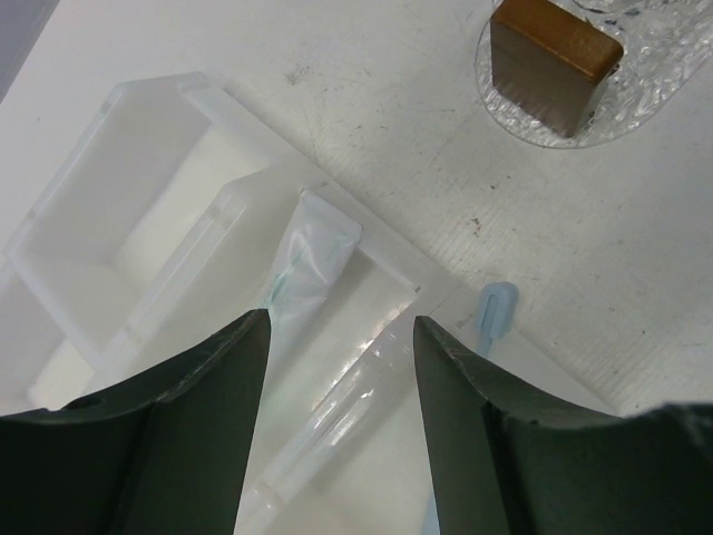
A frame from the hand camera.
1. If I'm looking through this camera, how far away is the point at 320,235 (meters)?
0.262 m or so.
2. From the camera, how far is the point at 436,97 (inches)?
I'd estimate 11.5 in.
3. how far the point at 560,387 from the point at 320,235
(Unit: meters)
Best guess: 0.157 m.
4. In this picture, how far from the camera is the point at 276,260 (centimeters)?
Looks like 27.4 cm.
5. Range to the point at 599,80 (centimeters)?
It's about 18.9 cm away.
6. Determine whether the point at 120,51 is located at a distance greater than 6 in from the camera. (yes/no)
Yes.
